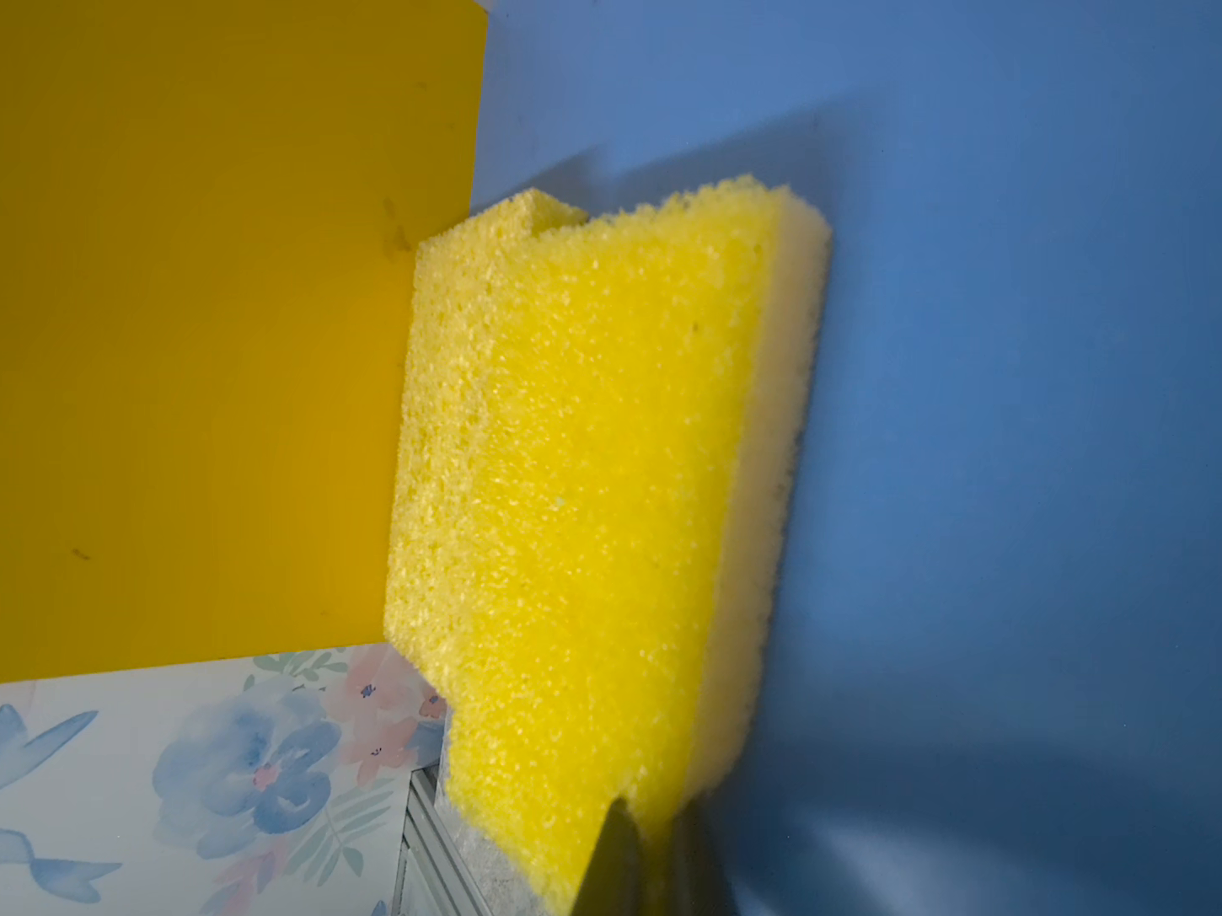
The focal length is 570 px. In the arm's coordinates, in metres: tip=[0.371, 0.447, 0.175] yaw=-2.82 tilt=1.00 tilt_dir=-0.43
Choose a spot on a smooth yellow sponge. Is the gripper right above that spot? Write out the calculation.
Smooth yellow sponge: pixel (605, 525)
Spot straight below the gripper: (696, 811)
Gap right in the image ≈ 0.004 m
Gap up in the image ≈ 0.046 m
Image right, in the arm's axes = (cos(yaw), sin(yaw)) = (cos(-2.82), sin(-2.82)) = (-0.949, -0.316)
Image up, in the arm's axes = (-sin(yaw), cos(yaw)) = (0.316, -0.949)
Move = gap right × image right + gap up × image up = 0.004 × (-0.949, -0.316) + 0.046 × (0.316, -0.949) = (0.011, -0.045) m
New position = tip + move = (0.371, 0.447) + (0.011, -0.045) = (0.382, 0.402) m
Length of the move = √(0.011² + (-0.045)²) = 0.046 m
Lined up (within 0.02 m)? 0.046 ≥ 0.02, so no
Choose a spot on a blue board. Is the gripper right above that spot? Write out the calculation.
Blue board: pixel (1115, 439)
Spot straight below the gripper: (696, 811)
Gap right in the image ≈ 0.066 m
Gap up in the image ≈ 0.051 m
Image right, in the arm's axes = (cos(yaw), sin(yaw)) = (cos(-2.82), sin(-2.82)) = (-0.949, -0.316)
Image up, in the arm's axes = (-sin(yaw), cos(yaw)) = (0.316, -0.949)
Move = gap right × image right + gap up × image up = 0.066 × (-0.949, -0.316) + 0.051 × (0.316, -0.949) = (-0.047, -0.069) m
New position = tip + move = (0.371, 0.447) + (-0.047, -0.069) = (0.324, 0.378) m
Length of the move = √((-0.047)² + (-0.069)²) = 0.083 m
Lined up (within 0.02 m)? 0.083 ≥ 0.02, so no
